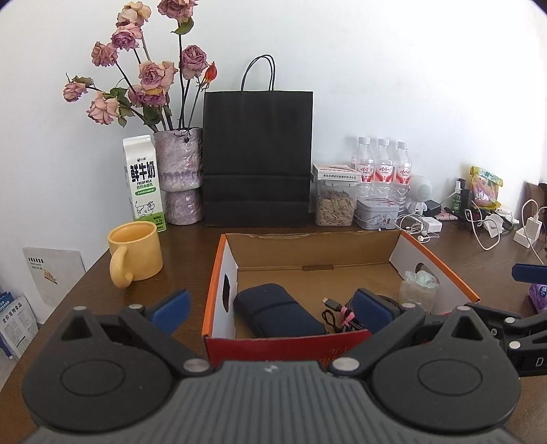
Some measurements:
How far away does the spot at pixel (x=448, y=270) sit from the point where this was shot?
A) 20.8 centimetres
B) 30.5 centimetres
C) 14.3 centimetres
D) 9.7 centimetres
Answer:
B) 30.5 centimetres
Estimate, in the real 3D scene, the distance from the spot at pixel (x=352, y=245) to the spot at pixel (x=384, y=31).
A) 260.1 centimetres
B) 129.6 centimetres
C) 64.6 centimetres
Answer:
C) 64.6 centimetres
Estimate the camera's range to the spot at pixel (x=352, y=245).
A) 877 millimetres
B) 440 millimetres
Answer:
B) 440 millimetres
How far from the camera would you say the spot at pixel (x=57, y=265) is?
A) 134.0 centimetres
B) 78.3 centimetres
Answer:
B) 78.3 centimetres
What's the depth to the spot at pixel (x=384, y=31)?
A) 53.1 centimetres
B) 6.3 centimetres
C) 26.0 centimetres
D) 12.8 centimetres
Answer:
A) 53.1 centimetres
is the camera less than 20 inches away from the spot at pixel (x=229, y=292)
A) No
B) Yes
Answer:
B) Yes
